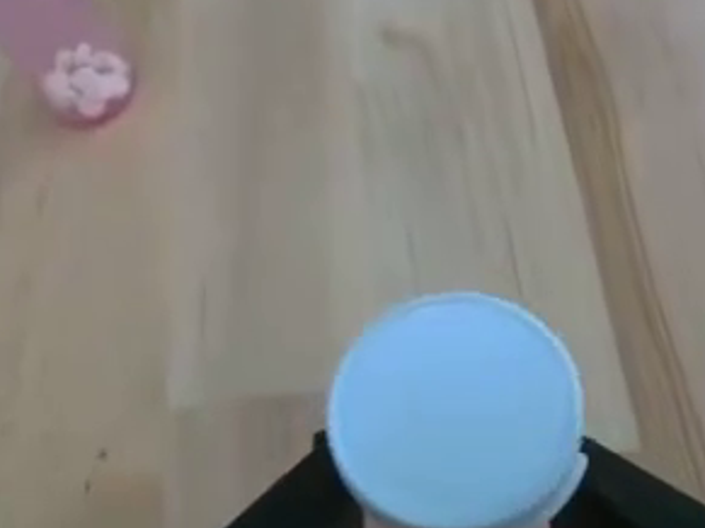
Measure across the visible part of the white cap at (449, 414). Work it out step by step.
True span: about 2.6 cm
Endpoints: (328, 414), (582, 414)
Span in pixels = 582 - 328 = 254 px
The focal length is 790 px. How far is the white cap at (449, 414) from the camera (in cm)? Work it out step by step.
Depth = focal length * true span / span in pixels = 790 * 2.6 / 254 = 8.1 cm
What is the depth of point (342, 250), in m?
0.162
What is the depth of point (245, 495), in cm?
14.3
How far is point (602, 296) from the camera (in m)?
0.148
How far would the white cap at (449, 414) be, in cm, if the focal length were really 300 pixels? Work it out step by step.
Depth = focal length * true span / span in pixels = 300 * 2.6 / 254 = 3.1 cm
